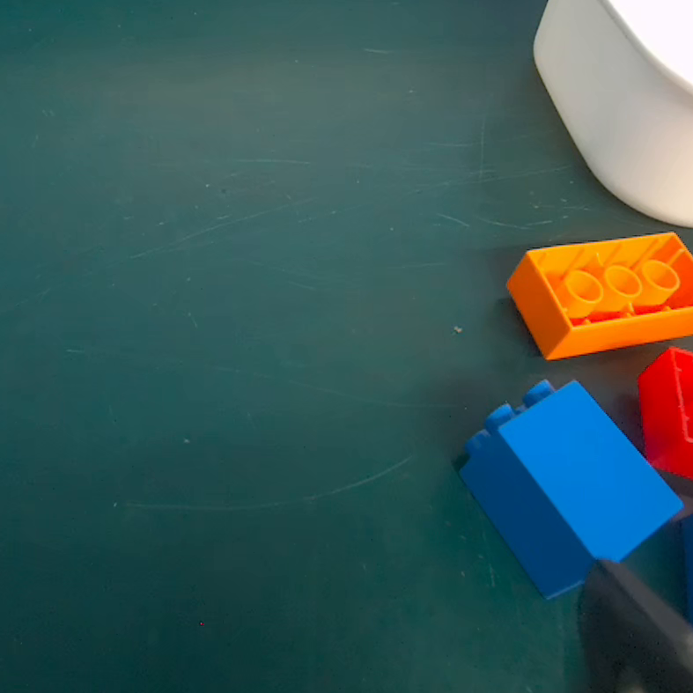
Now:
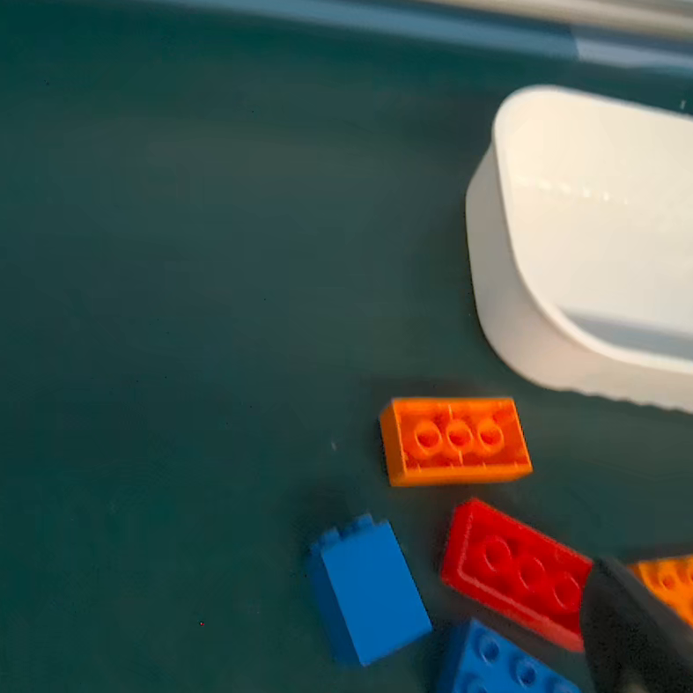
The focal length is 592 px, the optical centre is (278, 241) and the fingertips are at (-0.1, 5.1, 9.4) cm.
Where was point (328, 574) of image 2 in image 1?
[514, 452]
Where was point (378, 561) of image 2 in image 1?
[581, 423]
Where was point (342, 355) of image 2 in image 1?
[437, 230]
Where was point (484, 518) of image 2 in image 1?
out of view
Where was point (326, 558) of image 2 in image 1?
[506, 435]
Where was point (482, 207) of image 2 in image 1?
[565, 32]
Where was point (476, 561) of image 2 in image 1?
out of view
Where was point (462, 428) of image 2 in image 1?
[623, 272]
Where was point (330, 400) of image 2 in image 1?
[439, 278]
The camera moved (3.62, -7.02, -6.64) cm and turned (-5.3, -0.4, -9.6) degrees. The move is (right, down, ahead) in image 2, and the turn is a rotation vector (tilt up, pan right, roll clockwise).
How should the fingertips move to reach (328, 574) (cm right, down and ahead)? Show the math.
Same point in image 1: (514, 452)
Lens distortion: small
Corrected for the turn = (514, 452) rotated by (5.3, 0.4, 9.6) degrees = (478, 428)
Disparity in x = 478 - 328 = 150 px
Pixels from centre = 478 - 278 = 200 px
Depth = (focal length * move right - pixels from centre * move ahead) / disparity = (592 * 3.62 - 200 * (-6.64)) / 150 = (2143.04 - (-1328)) / 150 = 3471.04 / 150 = 23.1 cm
Right of the camera: about 2.0 cm
Down from the camera: about 12.0 cm
Offset = (right, down, depth) - fingertips = (2.0, 12.0, 23.1) - (-0.1, 5.1, 9.4) = (2.1, 6.9, 13.7) cm
Would closing now pinch that exact spot? no
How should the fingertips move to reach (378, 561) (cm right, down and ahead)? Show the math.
Same point in image 1: (581, 423)
Lens distortion: small
Corrected for the turn = (581, 423) rotated by (5.3, 0.4, 9.6) degrees = (549, 412)
Disparity in x = 549 - 378 = 171 px
Pixels from centre = 549 - 278 = 271 px
Depth = (focal length * move right - pixels from centre * move ahead) / disparity = (592 * 3.62 - 271 * (-6.64)) / 171 = (2143.04 - (-1799.44)) / 171 = 3942.48 / 171 = 23.1 cm
Right of the camera: about 3.9 cm
Down from the camera: about 11.6 cm
Offset = (right, down, depth) - fingertips = (3.9, 11.6, 23.1) - (-0.1, 5.1, 9.4) = (4.0, 6.5, 13.7) cm
Would closing now pinch that exact spot? no
